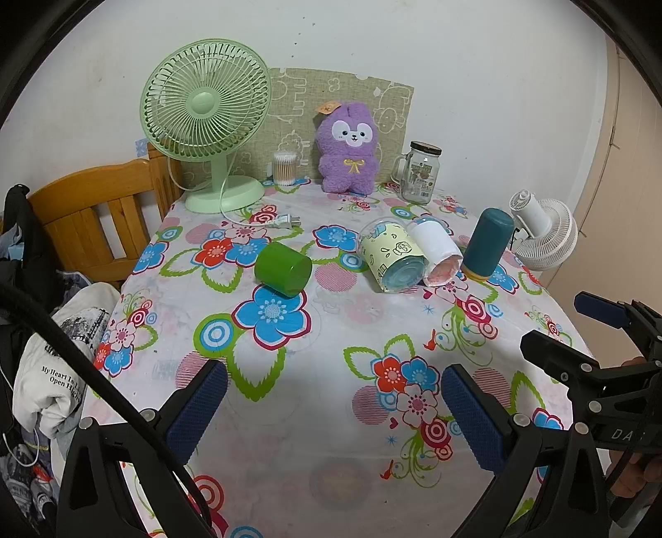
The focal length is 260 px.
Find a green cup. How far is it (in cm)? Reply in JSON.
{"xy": [284, 269], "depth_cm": 26.2}
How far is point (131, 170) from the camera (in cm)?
41.2
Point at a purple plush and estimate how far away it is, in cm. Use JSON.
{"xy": [350, 149], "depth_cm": 47.7}
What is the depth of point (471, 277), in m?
0.357
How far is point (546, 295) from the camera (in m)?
0.354
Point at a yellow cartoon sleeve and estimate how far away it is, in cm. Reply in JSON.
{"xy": [393, 257], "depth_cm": 27.5}
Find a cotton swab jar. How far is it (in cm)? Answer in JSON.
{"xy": [284, 168], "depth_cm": 52.1}
